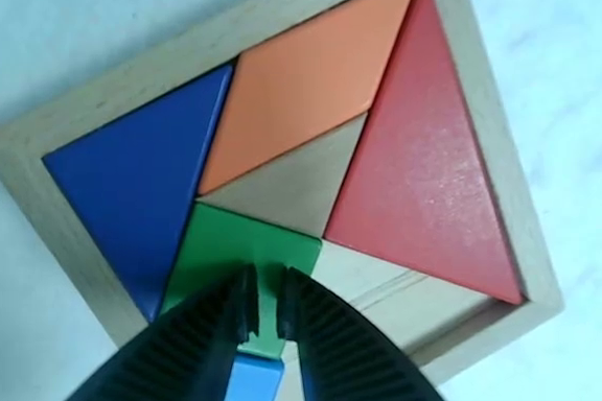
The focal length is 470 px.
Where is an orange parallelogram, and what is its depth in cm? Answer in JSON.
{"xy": [311, 73], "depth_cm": 11.6}
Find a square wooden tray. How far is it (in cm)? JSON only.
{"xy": [92, 115], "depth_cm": 10.8}
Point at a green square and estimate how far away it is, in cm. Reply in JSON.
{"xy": [249, 245], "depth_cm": 12.1}
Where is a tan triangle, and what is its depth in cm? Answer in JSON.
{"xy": [291, 188], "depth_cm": 12.1}
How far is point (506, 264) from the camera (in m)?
0.14
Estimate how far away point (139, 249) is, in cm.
11.7
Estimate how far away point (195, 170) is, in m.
0.12
